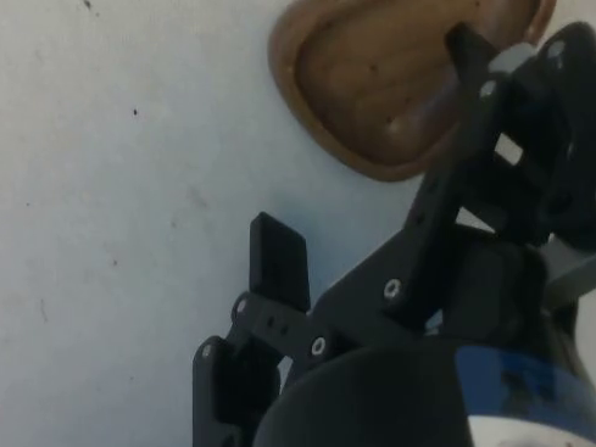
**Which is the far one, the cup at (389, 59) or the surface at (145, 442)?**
The surface at (145, 442)

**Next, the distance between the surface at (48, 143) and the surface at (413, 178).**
14.6 cm

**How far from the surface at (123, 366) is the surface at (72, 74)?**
15.4 cm

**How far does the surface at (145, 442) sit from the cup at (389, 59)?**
25.1 cm

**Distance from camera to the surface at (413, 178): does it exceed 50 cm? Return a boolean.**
False

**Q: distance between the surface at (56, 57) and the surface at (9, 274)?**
11.1 cm

